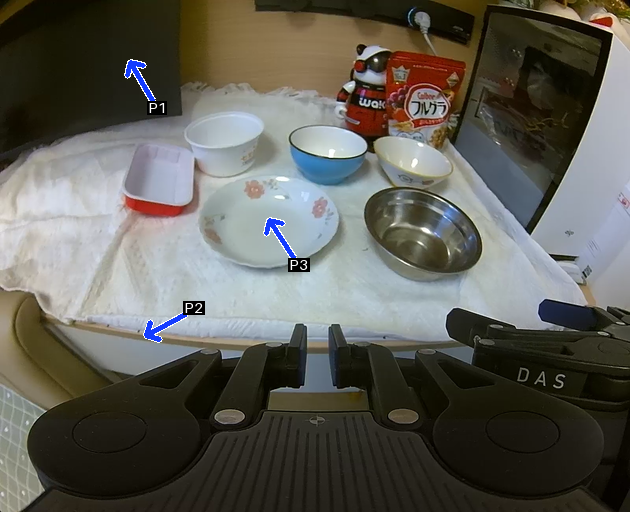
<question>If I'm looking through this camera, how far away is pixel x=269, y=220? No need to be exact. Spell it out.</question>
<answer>Forty-two centimetres.</answer>
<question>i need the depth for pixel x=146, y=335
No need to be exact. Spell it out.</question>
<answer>Twenty-nine centimetres.</answer>
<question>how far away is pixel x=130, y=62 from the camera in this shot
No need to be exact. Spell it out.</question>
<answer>Forty-one centimetres.</answer>
